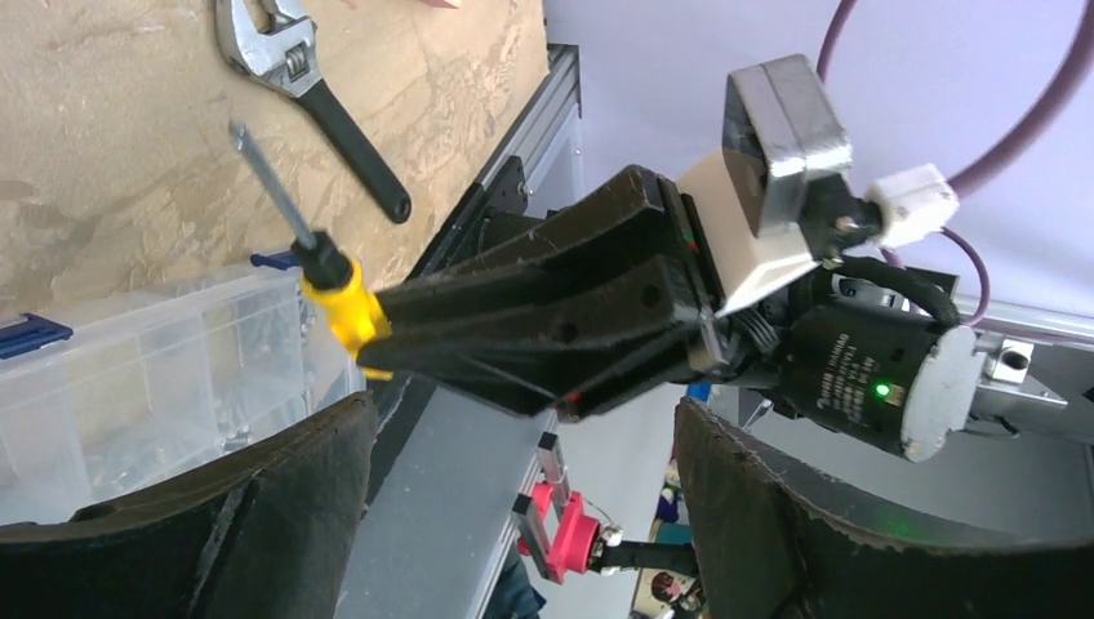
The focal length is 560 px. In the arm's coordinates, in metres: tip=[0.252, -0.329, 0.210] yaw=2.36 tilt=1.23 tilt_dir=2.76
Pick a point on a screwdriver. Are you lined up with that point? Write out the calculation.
Screwdriver: pixel (332, 284)
Where the gripper would land, going straight down: (50, 291)
Error right in the image ≈ 0.013 m
Error up in the image ≈ 0.018 m
Image right, in the arm's axes = (cos(yaw), sin(yaw)) = (cos(2.36), sin(2.36)) = (-0.710, 0.704)
Image up, in the arm's axes = (-sin(yaw), cos(yaw)) = (-0.704, -0.710)
Move = error right · image right + error up · image up = 0.013 · (-0.710, 0.704) + 0.018 · (-0.704, -0.710) = (-0.022, -0.004) m
Target = tip + move = (0.252, -0.329) + (-0.022, -0.004) = (0.230, -0.333) m
Distance to move = √((-0.022)² + (-0.004)²) = 0.022 m
Lined up (within 0.02 m)? 0.022 ≥ 0.02, so no
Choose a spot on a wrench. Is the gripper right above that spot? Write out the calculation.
Wrench: pixel (271, 54)
Where the gripper would land, going straight down: (50, 291)
Error right in the image ≈ 0.114 m
Error up in the image ≈ 0.079 m
Image right, in the arm's axes = (cos(yaw), sin(yaw)) = (cos(2.36), sin(2.36)) = (-0.710, 0.704)
Image up, in the arm's axes = (-sin(yaw), cos(yaw)) = (-0.704, -0.710)
Move = error right · image right + error up · image up = 0.114 · (-0.710, 0.704) + 0.079 · (-0.704, -0.710) = (-0.137, 0.024) m
Target = tip + move = (0.252, -0.329) + (-0.137, 0.024) = (0.115, -0.305) m
Distance to move = √((-0.137)² + 0.024²) = 0.139 m
Lined up (within 0.02 m)? 0.139 ≥ 0.02, so no
